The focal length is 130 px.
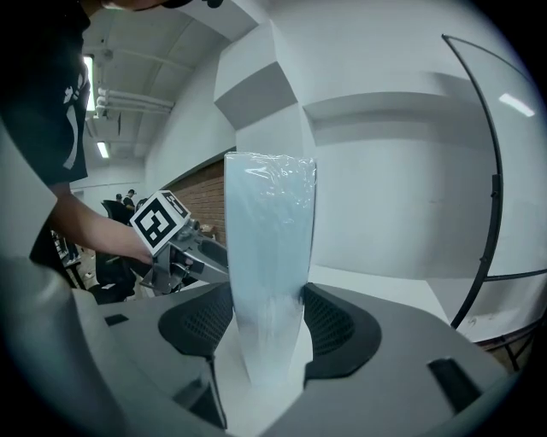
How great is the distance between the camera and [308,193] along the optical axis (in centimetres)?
8.4

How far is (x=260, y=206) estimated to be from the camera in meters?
0.080

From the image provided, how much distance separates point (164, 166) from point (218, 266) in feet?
8.067

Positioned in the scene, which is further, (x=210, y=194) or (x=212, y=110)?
(x=210, y=194)

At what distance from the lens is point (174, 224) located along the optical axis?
0.146 metres

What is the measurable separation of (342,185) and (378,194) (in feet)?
0.577

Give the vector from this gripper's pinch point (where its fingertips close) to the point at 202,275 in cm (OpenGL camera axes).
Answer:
(-9.6, -3.0, -6.4)

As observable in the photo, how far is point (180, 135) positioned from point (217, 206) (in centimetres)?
109.6

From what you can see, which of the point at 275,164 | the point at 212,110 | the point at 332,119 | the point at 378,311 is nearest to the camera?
the point at 378,311

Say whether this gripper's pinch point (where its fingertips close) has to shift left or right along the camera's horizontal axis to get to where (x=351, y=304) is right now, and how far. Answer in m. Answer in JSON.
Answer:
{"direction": "right", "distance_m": 0.047}

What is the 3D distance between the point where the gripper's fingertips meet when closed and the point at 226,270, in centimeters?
10.1

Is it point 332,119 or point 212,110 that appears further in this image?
point 212,110

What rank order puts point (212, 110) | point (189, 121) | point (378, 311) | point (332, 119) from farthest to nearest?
point (189, 121), point (212, 110), point (332, 119), point (378, 311)

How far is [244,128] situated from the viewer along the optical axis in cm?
63.3

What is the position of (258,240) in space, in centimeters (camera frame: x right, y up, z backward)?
(-0.9, -1.3, -8.3)

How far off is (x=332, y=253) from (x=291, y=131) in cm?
64.0

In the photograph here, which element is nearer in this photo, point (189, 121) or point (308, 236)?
point (308, 236)

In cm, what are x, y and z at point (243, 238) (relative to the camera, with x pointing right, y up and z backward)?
(-1.9, -1.2, -8.2)

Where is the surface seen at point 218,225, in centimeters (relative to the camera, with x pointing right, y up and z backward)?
(-53.9, -6.0, -124.7)

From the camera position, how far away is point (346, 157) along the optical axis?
543mm

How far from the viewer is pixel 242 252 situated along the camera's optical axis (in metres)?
0.083

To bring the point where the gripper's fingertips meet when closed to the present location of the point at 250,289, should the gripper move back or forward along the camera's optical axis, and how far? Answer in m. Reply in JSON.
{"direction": "back", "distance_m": 0.020}

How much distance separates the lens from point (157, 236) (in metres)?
0.139

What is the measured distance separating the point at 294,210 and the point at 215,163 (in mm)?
1271

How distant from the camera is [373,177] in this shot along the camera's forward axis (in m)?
0.493

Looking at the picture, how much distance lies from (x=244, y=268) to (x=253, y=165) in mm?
69

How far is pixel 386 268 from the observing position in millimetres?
507
